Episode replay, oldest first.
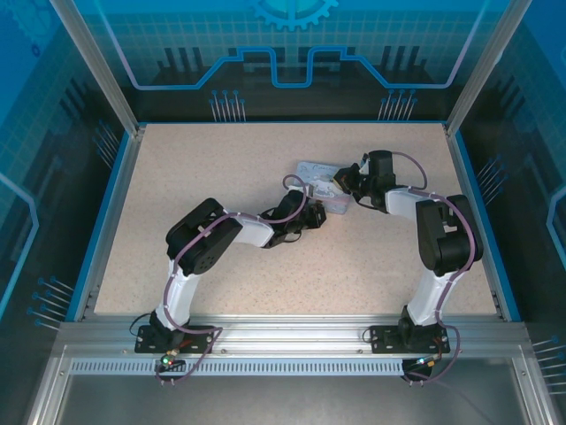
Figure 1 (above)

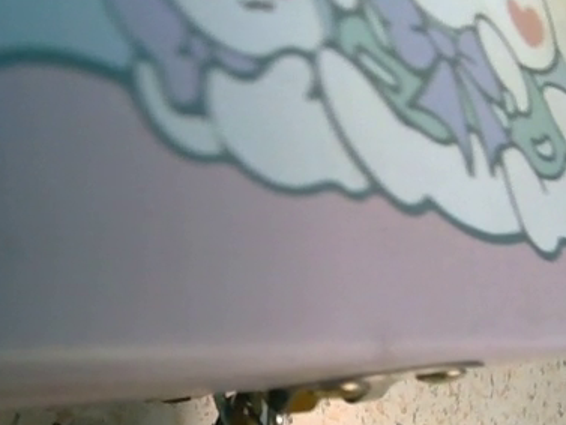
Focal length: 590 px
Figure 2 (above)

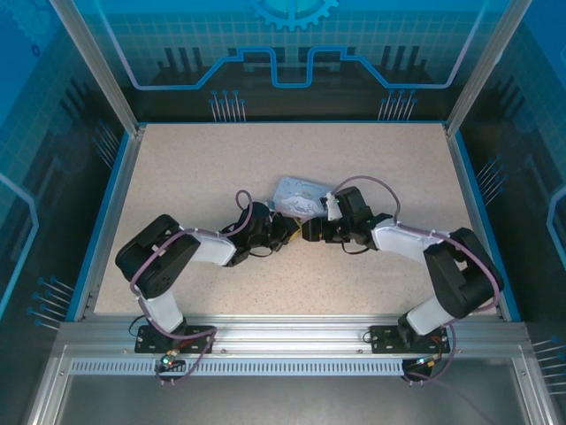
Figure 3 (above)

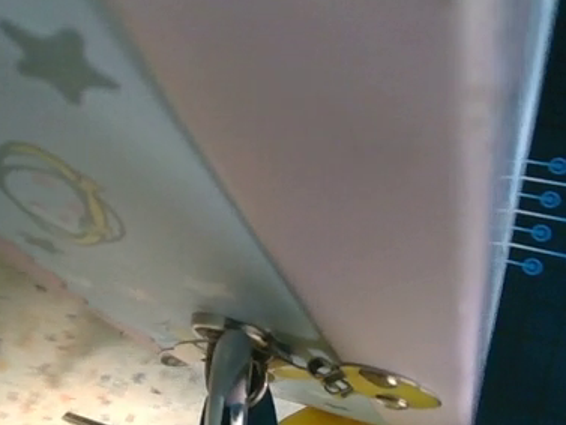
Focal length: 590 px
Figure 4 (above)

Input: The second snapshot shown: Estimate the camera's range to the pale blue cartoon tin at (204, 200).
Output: Roughly 32 millimetres.
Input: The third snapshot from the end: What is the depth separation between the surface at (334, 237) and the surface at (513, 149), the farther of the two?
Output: Roughly 21 millimetres.
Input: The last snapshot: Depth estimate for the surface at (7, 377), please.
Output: Roughly 111 millimetres.
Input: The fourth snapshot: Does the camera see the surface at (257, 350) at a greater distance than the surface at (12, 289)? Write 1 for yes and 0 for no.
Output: 0
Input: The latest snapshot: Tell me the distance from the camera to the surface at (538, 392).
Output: Roughly 609 millimetres.
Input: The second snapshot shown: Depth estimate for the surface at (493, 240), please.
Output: Roughly 52 millimetres.
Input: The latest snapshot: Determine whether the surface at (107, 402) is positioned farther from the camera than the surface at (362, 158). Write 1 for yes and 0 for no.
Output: 1
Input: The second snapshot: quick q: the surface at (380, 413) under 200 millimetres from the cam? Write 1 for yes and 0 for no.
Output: 1
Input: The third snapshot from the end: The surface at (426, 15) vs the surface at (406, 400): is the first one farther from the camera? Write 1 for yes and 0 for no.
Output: 0
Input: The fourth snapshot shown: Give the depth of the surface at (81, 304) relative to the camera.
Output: Roughly 128 millimetres.
